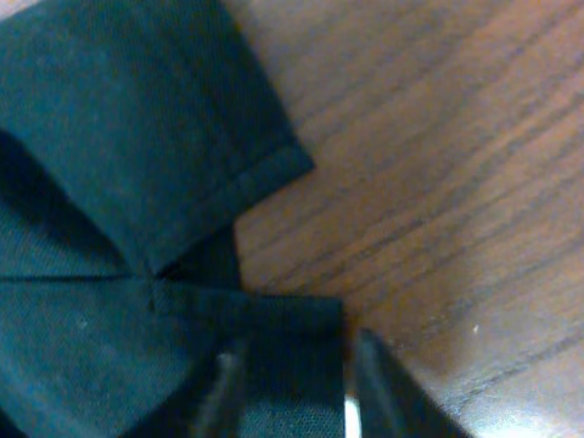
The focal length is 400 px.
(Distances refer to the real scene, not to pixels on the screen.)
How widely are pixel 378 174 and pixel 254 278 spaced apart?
4.1 centimetres

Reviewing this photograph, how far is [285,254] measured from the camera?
3.96 inches

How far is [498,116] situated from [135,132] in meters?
0.09

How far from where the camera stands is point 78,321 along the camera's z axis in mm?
100

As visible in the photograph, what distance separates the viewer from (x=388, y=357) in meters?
0.08

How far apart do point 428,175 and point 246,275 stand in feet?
0.17

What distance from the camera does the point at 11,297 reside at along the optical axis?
0.332ft

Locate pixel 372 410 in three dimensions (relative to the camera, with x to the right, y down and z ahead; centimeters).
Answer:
(1.6, 3.8, 7.8)

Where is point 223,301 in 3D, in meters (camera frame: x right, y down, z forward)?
(-0.017, 0.020, 0.098)

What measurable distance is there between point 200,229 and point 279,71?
44 millimetres

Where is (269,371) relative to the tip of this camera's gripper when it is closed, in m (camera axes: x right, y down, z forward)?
(-0.007, 0.003, 0.002)

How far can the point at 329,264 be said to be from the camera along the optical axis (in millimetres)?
98

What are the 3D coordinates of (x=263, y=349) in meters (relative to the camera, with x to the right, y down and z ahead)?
(-0.007, 0.032, 0.097)

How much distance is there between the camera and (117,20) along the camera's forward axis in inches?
3.90

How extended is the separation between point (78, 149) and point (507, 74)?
0.10 m

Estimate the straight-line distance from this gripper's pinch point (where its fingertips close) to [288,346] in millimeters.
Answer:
5

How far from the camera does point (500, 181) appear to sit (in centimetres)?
8.9

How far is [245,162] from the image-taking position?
0.323 ft

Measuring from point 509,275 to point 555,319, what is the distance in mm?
14

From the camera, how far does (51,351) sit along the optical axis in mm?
101

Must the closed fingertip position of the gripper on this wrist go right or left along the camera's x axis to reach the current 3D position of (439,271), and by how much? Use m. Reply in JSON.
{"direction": "right", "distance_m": 0.033}
